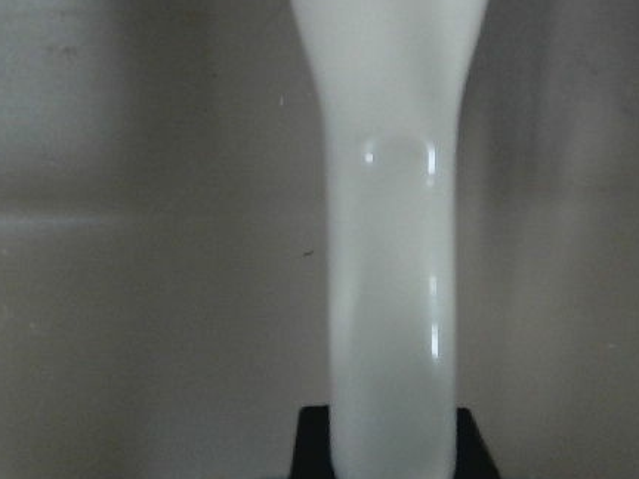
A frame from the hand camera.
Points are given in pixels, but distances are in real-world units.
the spot at pixel (14, 430) → the spot at pixel (0, 173) length: 129 millimetres
the spot at pixel (407, 324) depth estimate: 126 millimetres
Euclidean distance the spot at pixel (574, 154) to the spot at pixel (524, 27): 52 millimetres
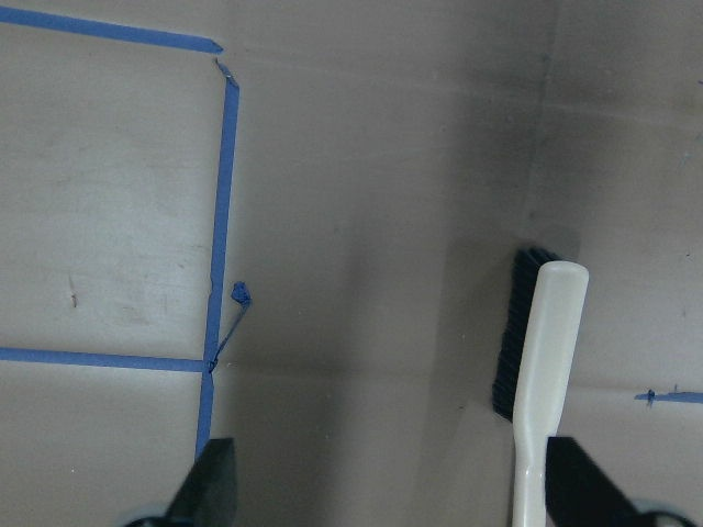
the spot at pixel (198, 36) → the spot at pixel (52, 58) length: 100 millimetres
the spot at pixel (487, 395) depth estimate: 437 millimetres
Euclidean distance the spot at pixel (108, 303) to the spot at pixel (487, 395): 316 millimetres
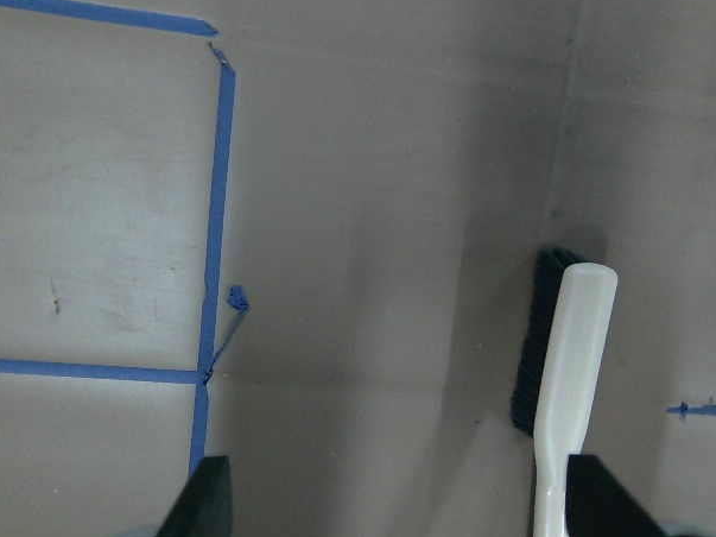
the spot at pixel (652, 373) → the spot at pixel (354, 37) length: 350 millimetres
the spot at pixel (461, 404) depth estimate: 429 millimetres
Euclidean distance the spot at pixel (703, 295) to the spot at pixel (445, 159): 241 millimetres
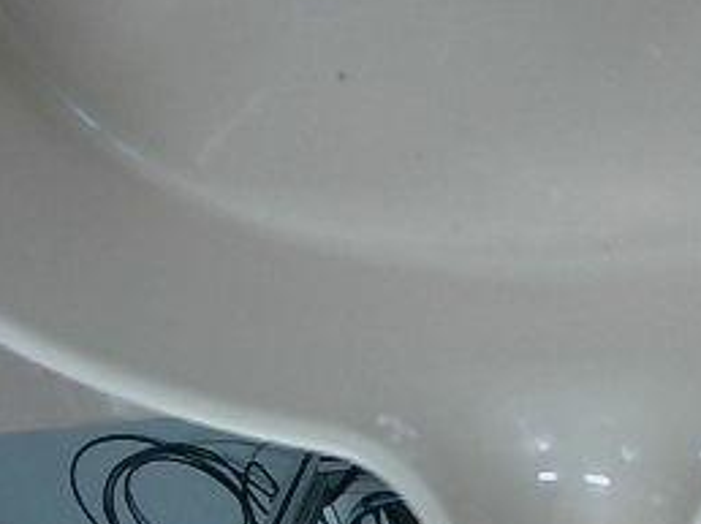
the spot at pixel (12, 338) → the spot at pixel (186, 90) length: 64 millimetres
the spot at pixel (408, 438) depth estimate: 145 millimetres
Euclidean distance the spot at pixel (596, 242) to the spot at pixel (139, 376): 77 millimetres
